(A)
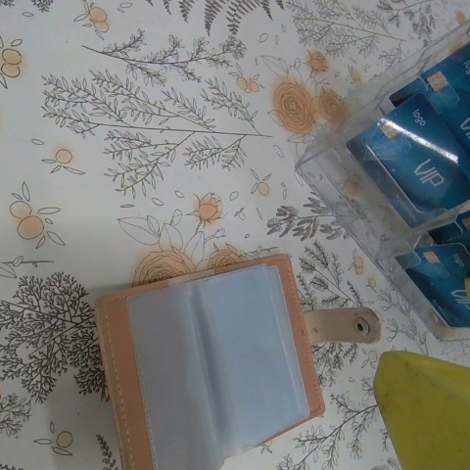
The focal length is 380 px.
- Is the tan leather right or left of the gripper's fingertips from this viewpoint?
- Right.
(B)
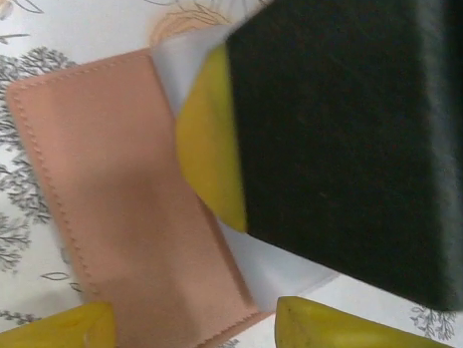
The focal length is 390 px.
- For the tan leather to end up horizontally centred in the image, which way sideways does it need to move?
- Right.
